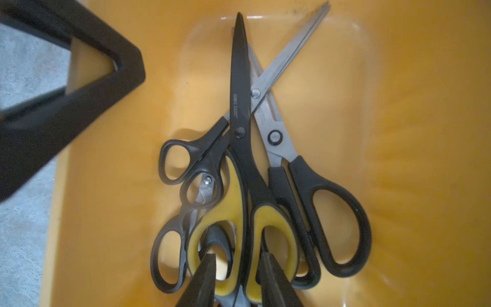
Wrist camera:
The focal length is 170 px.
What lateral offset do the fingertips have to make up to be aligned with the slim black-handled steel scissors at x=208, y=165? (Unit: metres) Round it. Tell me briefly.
0.02 m left to line up with the slim black-handled steel scissors at x=208, y=165.

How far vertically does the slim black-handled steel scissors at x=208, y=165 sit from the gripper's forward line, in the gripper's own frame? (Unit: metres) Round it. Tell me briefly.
I'd say 0.03 m up.

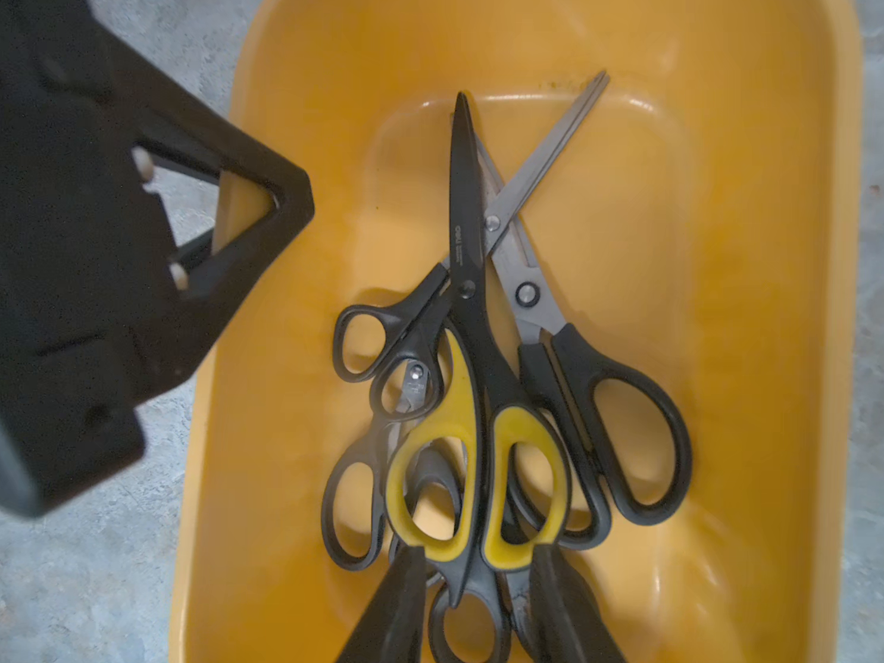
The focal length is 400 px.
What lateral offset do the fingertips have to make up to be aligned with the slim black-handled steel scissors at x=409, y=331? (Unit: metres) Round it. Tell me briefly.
0.03 m left to line up with the slim black-handled steel scissors at x=409, y=331.

